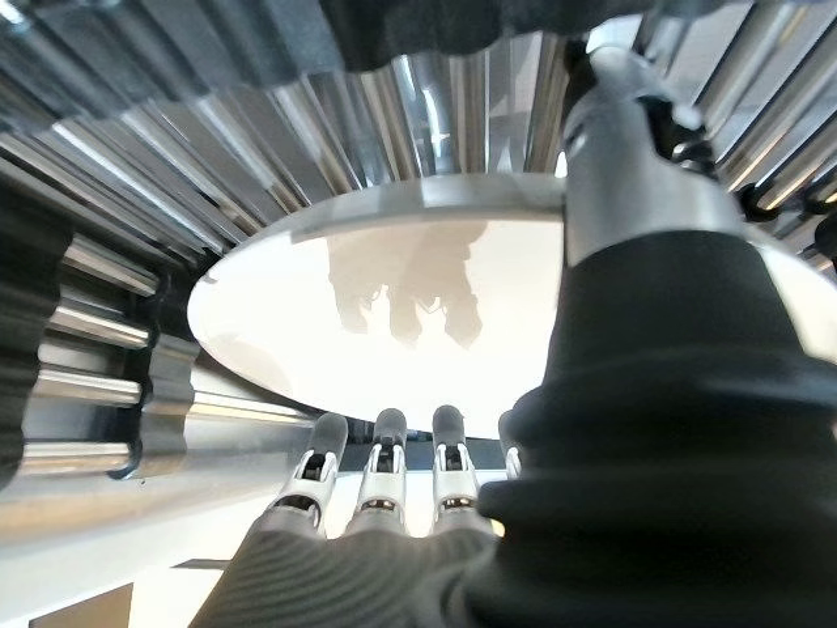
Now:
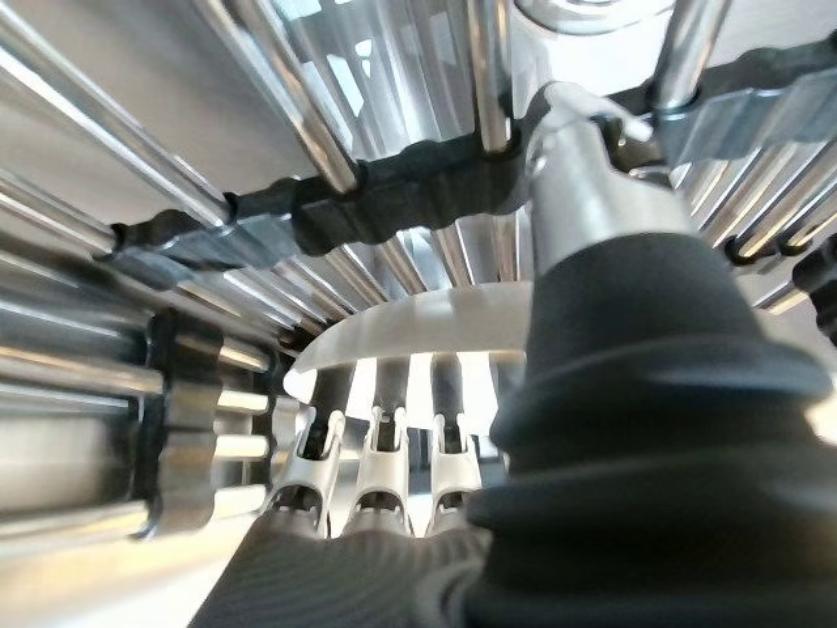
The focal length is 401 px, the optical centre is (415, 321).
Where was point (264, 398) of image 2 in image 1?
[144, 329]
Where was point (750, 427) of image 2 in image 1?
on the gripper
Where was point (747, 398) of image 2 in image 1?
on the gripper
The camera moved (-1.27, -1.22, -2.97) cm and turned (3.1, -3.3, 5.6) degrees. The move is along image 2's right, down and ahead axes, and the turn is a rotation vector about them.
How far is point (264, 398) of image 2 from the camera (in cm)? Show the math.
In image 1: (144, 329)
Lens distortion: small
Corrected for the turn = (144, 329) rotated by (-3.1, 3.3, -5.6) degrees = (178, 375)
Disparity in x = 178 - 264 = -86 px
Pixels from centre = 178 - 415 = -237 px
Depth = (focal length · move right - pixels from centre · move ahead) / disparity = (401 · (-1.27) - (-237) · (-2.97)) / (-86) = (-509.27 - 703.89) / (-86) = -1213.16 / (-86) = 14.1 cm
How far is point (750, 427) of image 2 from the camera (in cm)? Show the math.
In image 1: it moves with the camera, so can't triangulate
Estimated depth ≈ 4.0 cm
